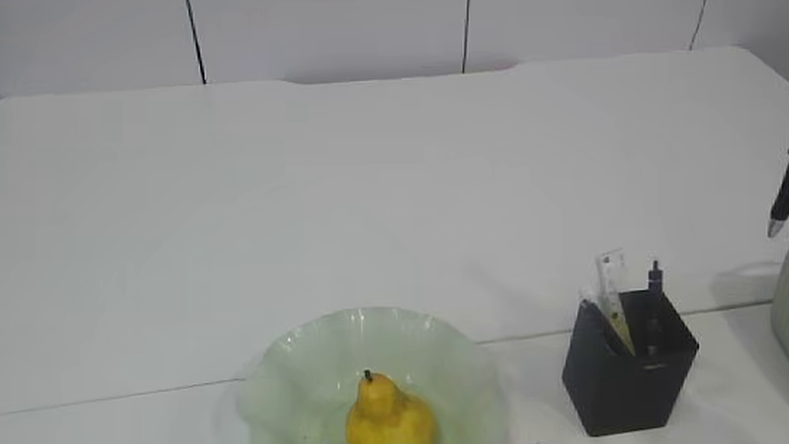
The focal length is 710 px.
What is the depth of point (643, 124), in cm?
102.6
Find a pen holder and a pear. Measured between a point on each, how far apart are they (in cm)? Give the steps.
Pen holder: pixel (622, 392), depth: about 58.2 cm
Pear: pixel (387, 418), depth: about 54.7 cm
Offset across the image: about 19.0 cm
Depth offset = 58.2 - 54.7 = 3.5 cm
Distance = sqrt(offset across the image^2 + depth offset^2) = sqrt(19.0^2 + 3.5^2) = 19.3 cm
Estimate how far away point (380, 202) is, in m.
0.871
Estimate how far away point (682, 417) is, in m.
0.642
